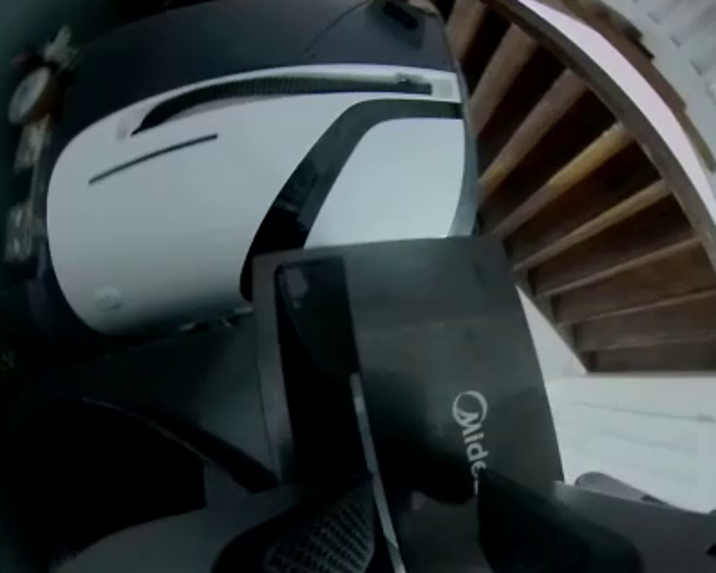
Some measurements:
> Is it more than 10 inches from the camera to the point at (223, 179)?
Yep.
> Camera distance of the point at (528, 277)?
Close to 71.8 inches.
> I want to know how far the point at (563, 337) is from the camera.
68.2 inches or so.
> Given the point at (552, 134) and the point at (264, 103), return the one farther from the camera.
The point at (552, 134), I'd say.
> Compute the depth of the point at (651, 328) in camera coordinates.
Close to 40.7 inches.
> Give me the range from the camera to the point at (657, 169).
Roughly 25.7 inches from the viewpoint.
> Can you estimate how far the point at (552, 134) is from the point at (563, 337)?
My estimate is 59.1 inches.
